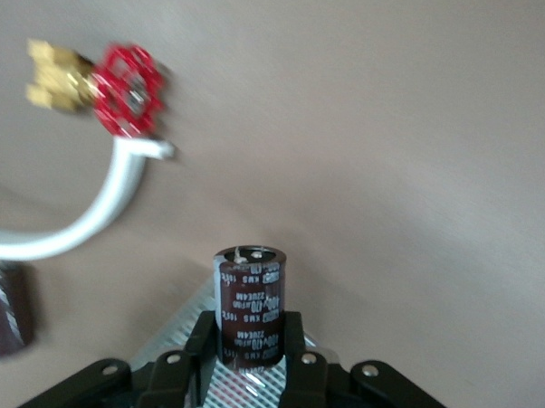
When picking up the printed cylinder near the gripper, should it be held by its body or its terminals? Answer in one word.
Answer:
Body
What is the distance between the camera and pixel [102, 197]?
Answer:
21.9 cm
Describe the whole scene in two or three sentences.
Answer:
A black gripper with ridged, translucent pads reaches in from the bottom, with a dark brown printed cylinder standing upright between its fingers. At the upper left, a brass valve with a red handwheel lies near a curved white object, and part of another dark brown object shows at the left edge. The rest of the view is a plain greyish-beige surface, and much of the background is blurry.
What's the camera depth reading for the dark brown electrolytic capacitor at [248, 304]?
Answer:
13.1 cm
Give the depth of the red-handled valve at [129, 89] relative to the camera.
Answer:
19.3 cm
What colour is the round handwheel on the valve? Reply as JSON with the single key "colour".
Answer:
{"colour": "red"}
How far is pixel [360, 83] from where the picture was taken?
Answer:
22.7 cm
